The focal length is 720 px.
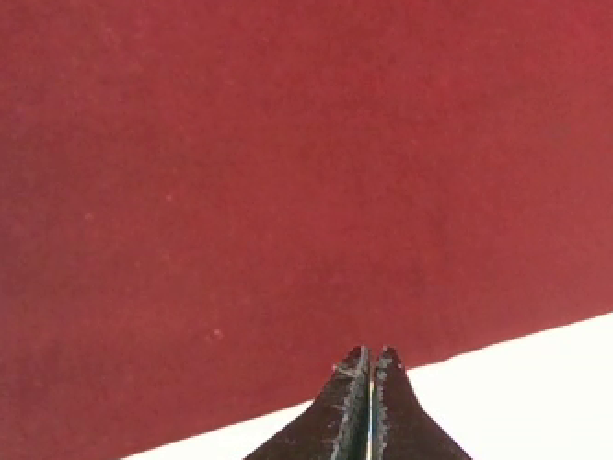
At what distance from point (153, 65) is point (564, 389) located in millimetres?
229

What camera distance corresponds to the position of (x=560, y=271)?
32.2 cm

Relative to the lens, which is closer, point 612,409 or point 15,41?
point 15,41

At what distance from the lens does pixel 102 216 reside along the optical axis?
28.2 cm

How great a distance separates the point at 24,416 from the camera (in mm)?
278

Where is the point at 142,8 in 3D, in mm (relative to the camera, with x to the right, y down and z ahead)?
(-59, -82, 281)

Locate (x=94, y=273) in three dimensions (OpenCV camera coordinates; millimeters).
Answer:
(-78, 17, 282)

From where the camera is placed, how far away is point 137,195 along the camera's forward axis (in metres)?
0.284

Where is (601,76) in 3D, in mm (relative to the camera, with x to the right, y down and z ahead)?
(136, -72, 322)

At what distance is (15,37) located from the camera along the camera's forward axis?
273mm

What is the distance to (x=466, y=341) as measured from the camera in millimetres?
313

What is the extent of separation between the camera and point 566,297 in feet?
1.060

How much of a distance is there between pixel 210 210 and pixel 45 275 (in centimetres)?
6.4

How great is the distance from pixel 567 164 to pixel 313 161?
0.390ft

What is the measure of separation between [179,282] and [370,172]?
89mm

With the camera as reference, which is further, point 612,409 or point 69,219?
point 612,409

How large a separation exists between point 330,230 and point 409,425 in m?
0.201

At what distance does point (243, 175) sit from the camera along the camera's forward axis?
292mm

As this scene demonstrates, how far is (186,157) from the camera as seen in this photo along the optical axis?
0.941 feet
